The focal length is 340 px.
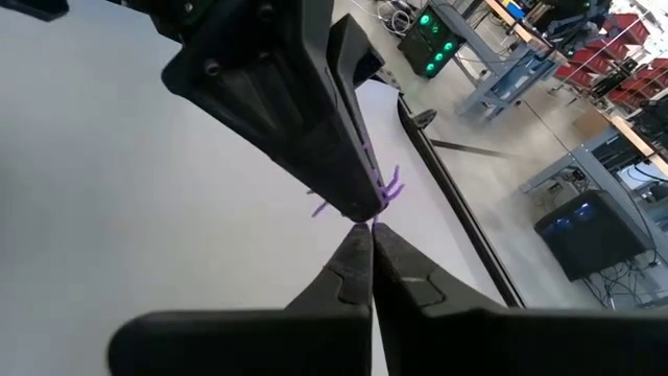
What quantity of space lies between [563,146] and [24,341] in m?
4.853

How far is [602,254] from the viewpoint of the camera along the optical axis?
2.185 m

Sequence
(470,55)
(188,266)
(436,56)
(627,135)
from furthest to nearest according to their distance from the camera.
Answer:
1. (470,55)
2. (436,56)
3. (627,135)
4. (188,266)

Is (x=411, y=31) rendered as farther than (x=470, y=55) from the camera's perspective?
No

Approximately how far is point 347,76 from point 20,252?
0.210 meters

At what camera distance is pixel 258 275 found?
25.8 centimetres

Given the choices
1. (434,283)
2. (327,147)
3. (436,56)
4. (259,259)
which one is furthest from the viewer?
(436,56)

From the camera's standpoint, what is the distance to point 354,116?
0.119 metres

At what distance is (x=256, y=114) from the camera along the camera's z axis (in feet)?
0.388

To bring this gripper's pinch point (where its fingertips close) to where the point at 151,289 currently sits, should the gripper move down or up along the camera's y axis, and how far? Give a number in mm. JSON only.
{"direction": "down", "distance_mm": 48}

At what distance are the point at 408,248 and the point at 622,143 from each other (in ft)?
10.060

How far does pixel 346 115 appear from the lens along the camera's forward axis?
0.117 meters

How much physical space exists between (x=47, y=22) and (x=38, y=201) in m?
0.177

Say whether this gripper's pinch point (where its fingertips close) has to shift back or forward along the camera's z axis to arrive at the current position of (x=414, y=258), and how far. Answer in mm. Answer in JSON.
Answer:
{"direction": "back", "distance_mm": 30}

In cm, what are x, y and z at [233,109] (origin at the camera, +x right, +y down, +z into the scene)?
(-3.5, -2.6, 11.7)

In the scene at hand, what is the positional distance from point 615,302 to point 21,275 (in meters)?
3.093

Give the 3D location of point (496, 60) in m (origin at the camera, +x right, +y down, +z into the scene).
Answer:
(1.392, -1.071, 2.886)

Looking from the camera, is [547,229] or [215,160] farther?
[547,229]

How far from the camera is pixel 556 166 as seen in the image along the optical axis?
2.616 meters

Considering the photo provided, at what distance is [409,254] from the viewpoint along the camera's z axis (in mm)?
81

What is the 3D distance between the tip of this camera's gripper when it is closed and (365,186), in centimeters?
2.4

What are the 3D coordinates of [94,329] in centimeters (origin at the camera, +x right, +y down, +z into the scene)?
(-13.4, 8.1, 18.8)

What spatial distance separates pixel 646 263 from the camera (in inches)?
93.61

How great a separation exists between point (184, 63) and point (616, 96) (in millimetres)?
5475

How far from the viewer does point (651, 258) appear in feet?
7.652

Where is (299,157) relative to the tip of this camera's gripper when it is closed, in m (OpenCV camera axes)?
(-0.023, -0.029, 0.013)

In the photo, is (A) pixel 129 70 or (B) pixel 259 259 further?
(A) pixel 129 70
